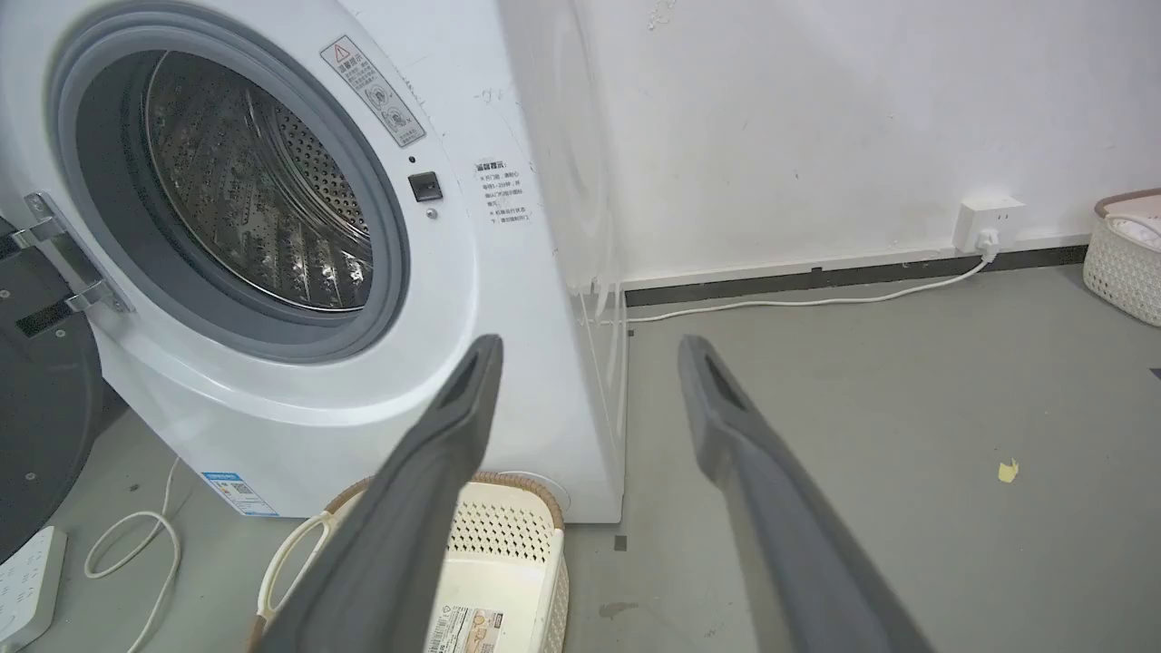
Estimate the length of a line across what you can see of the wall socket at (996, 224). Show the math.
Physical size ~ 11.6 cm
Edges: (956, 224), (1022, 224)
Apparent size = 1022 - 956 = 66 px
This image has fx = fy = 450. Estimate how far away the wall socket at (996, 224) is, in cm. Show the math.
Depth = focal length * physical size / apparent size = 450 * 11.6 / 66 = 79.1 cm
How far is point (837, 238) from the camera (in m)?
0.857
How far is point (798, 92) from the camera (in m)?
0.727
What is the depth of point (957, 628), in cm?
43.0
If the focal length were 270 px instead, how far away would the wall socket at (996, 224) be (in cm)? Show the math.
Depth = focal length * physical size / apparent size = 270 * 11.6 / 66 = 47.5 cm
